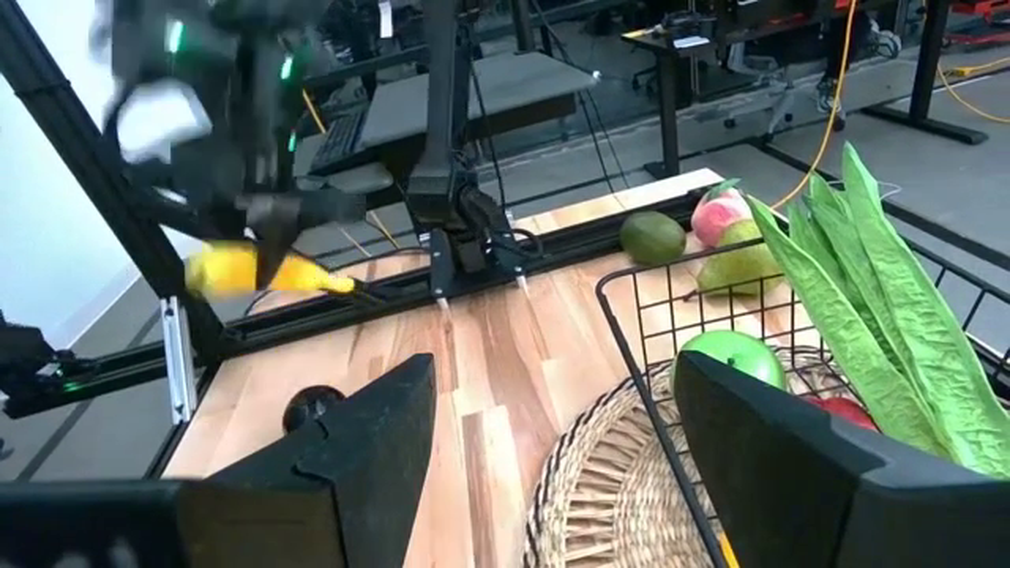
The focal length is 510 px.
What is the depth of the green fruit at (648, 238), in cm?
60.3
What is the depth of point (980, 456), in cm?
27.1
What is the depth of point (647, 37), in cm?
252.6
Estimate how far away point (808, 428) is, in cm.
7.0
